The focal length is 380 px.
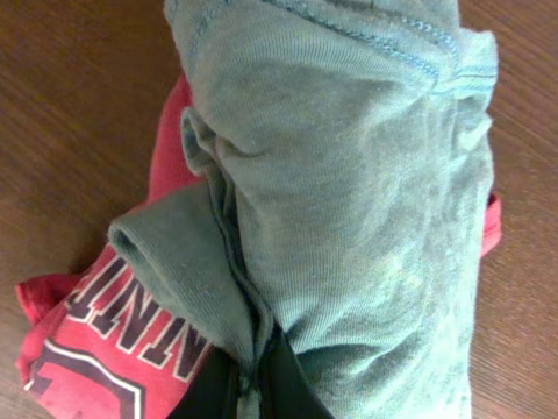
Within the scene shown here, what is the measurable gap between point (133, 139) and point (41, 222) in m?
0.07

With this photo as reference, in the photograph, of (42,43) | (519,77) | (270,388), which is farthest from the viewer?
(519,77)

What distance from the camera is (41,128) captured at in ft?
0.64

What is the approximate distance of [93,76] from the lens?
0.648ft

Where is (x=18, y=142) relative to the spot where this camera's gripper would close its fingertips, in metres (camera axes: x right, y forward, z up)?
(-0.135, 0.101, 0.070)

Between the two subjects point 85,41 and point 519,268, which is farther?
point 519,268

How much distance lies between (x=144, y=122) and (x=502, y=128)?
206 mm

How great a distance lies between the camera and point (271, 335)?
84 millimetres

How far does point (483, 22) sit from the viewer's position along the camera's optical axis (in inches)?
8.72

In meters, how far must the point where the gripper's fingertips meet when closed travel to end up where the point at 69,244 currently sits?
0.15

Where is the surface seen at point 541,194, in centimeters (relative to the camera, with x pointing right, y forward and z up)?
(15.7, 23.6, 0.9)

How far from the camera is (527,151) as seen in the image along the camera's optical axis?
0.23 metres

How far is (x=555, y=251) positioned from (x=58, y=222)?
0.29m

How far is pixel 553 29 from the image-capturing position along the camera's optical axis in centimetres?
22.7

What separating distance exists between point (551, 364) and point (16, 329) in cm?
32.5

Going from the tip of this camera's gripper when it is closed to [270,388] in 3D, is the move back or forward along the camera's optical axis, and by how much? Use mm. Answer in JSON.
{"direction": "back", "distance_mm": 31}

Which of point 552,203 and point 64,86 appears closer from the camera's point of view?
point 64,86

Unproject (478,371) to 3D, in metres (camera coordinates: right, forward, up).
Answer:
(0.123, 0.241, -0.101)

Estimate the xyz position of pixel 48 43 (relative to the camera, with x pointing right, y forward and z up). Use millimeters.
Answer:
(-124, 193, 89)

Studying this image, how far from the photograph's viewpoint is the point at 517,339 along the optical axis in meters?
0.24

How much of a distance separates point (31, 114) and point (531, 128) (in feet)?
0.94

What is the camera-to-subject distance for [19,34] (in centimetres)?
19.1

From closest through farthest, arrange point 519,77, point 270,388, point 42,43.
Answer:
point 270,388
point 42,43
point 519,77

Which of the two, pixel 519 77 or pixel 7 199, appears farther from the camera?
pixel 519 77

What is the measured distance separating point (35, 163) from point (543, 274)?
306mm

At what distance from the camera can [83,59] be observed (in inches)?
7.72

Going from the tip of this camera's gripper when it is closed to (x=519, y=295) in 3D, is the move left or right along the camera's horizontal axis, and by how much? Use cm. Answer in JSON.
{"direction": "right", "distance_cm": 15.4}
